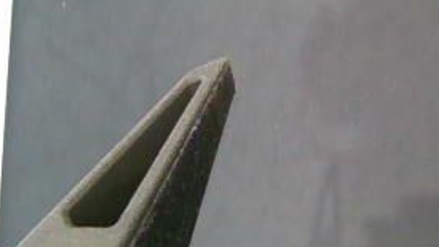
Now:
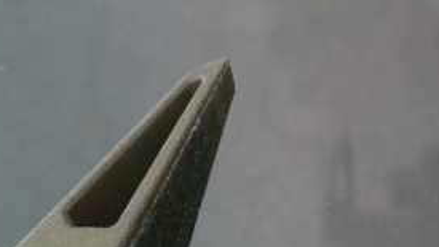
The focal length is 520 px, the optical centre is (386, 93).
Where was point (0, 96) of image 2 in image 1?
[61, 28]
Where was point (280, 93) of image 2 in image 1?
[326, 80]
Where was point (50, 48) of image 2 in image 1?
out of view
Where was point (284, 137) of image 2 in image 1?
[321, 122]
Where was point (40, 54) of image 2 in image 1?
out of view
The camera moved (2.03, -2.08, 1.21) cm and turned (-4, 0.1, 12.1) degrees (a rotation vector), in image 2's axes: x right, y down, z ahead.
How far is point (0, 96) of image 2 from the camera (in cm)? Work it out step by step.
In image 1: (61, 28)
Lens distortion: too large to triangulate
Depth ≈ 30.5 cm
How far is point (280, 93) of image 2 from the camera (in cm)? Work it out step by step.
In image 1: (326, 80)
Lens distortion: small
Corrected for the turn = (326, 80) rotated by (4, -0.1, -12.1) degrees = (320, 57)
Shift in x = 320 - 280 = 40 px
Pixels from centre = 320 - 386 = -66 px
Depth = (focal length * move right - pixels from centre * move ahead) / shift = (520 * 2.03 - (-66) * 1.21) / 40 = (1055.6 - (-79.86)) / 40 = 1135.46 / 40 = 28.4 cm
